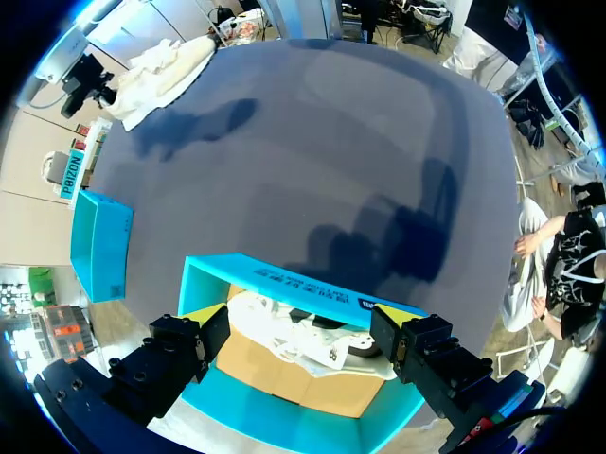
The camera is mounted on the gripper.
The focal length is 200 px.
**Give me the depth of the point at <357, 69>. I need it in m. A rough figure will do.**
Around 0.35 m

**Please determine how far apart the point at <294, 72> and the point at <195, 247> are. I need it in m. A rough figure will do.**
Around 0.48 m

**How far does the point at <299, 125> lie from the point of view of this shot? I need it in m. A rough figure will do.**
Around 0.37 m

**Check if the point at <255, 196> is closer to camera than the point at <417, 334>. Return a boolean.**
False

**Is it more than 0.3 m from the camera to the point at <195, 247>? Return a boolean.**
True

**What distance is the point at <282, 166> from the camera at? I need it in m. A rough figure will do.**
Around 0.37 m

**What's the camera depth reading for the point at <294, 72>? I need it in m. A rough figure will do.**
Around 0.38 m

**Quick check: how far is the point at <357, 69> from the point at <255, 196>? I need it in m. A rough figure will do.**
Around 0.40 m

